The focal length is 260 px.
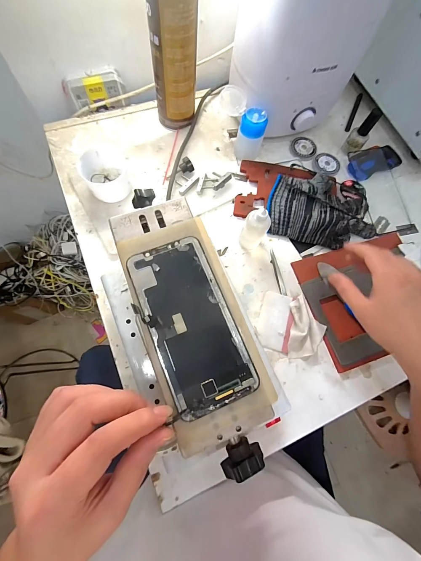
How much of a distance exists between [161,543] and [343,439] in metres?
1.030

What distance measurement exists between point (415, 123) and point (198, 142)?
0.376 metres

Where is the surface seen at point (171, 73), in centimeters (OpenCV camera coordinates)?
(-5.7, -30.5, 37.7)

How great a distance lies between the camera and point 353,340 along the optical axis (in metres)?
0.359

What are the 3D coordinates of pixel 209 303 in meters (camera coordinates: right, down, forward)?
(-0.001, 0.019, 0.214)

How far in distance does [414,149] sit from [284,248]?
31.2 centimetres

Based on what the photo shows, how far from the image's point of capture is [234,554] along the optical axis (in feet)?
0.712

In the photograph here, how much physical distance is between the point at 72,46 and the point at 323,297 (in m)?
0.534

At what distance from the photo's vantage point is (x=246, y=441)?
22.9cm

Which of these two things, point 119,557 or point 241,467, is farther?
point 119,557

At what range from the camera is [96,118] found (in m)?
0.453

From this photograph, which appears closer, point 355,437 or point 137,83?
point 137,83

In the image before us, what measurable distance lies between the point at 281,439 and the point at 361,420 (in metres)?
0.970

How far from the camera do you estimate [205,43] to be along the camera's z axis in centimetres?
43.7

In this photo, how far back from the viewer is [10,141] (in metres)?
0.633

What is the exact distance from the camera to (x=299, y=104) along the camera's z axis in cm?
39.8

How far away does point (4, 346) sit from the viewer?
107.9 centimetres

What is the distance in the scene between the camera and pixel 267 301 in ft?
1.239

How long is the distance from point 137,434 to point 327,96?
51.3 cm

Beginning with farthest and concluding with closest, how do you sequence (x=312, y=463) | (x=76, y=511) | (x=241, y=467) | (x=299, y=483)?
(x=312, y=463), (x=299, y=483), (x=241, y=467), (x=76, y=511)

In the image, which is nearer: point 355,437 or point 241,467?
point 241,467

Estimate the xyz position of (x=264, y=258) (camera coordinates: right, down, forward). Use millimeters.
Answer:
(85, -35, 403)

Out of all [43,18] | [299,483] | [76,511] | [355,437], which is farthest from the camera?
[355,437]
